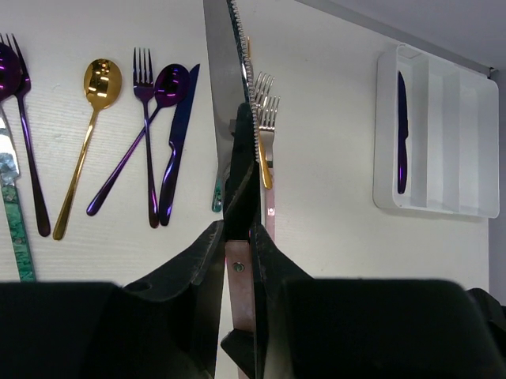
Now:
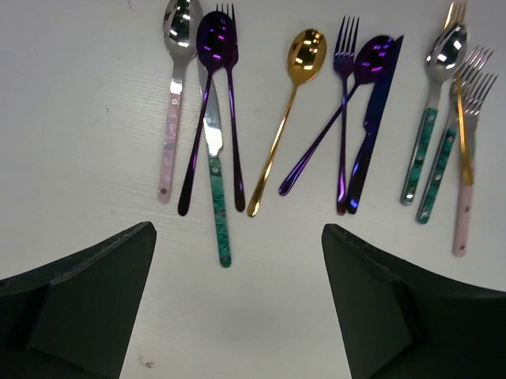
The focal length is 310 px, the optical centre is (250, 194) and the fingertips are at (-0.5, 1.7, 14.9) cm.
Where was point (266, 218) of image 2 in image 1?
[74, 240]
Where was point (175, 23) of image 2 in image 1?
out of view
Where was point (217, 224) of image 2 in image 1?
[17, 252]
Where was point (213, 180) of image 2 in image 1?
[8, 208]
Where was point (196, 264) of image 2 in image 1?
out of view
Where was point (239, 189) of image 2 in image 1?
[42, 214]
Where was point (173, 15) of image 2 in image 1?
out of view
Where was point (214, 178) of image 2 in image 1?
[9, 206]
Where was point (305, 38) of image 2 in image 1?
[94, 68]
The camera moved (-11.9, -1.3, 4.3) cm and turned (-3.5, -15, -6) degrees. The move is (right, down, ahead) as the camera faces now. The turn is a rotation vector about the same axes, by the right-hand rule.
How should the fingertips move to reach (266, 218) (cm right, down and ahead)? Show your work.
Match in image 1: (74, 240)
Lens distortion: small
With the camera's turn undone = (74, 240) rotated by (3.5, 15, 6) degrees = (167, 204)
Parallax in x = 167 - 266 = -99 px
Pixels from centre = 167 - 250 = -83 px
Depth = (focal length × move right - pixels from centre × move ahead) / parallax = (310 × (-11.9) - (-83) × 4.3) / (-99) = (-3689 - (-356.9)) / (-99) = -3332.1 / (-99) = 33.7 cm
Right of the camera = (x - centre x) × depth / focal length = (266 - 250) × 33.7 / 310 = 1.7 cm
Down from the camera = (y - centre y) × depth / focal length = (218 - 194) × 33.7 / 310 = 2.6 cm
From the fingertips = (right, down, depth) - fingertips = (1.7, 2.6, 33.7) - (-0.5, 1.7, 14.9) = (2.2, 0.9, 18.8) cm
Is that point where the fingertips would close? no
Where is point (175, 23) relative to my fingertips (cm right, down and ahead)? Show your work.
Match in image 1: out of view, so can't triangulate
Depth by eye ≈ 29.9 cm
Right of the camera ≈ -7.3 cm
Down from the camera ≈ -16.7 cm
From the fingertips = (right, down, depth) - fingertips = (-7.3, -16.7, 29.9) - (-0.5, 1.7, 14.9) = (-6.8, -18.4, 15.0) cm
Is that point where the fingertips would close? no
